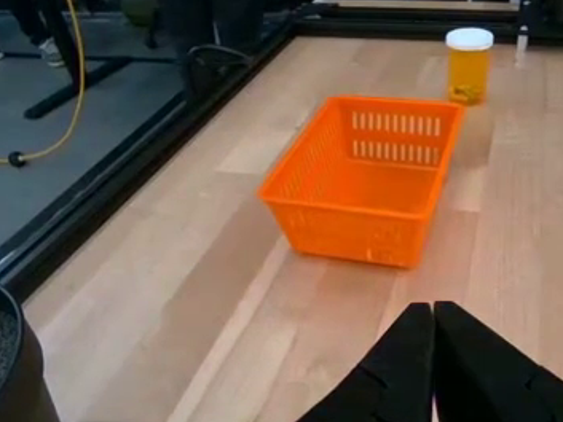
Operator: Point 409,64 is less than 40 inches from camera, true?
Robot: Yes.
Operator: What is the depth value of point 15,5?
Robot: 120.8 inches.
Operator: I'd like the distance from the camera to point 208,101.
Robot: 22.3 inches.
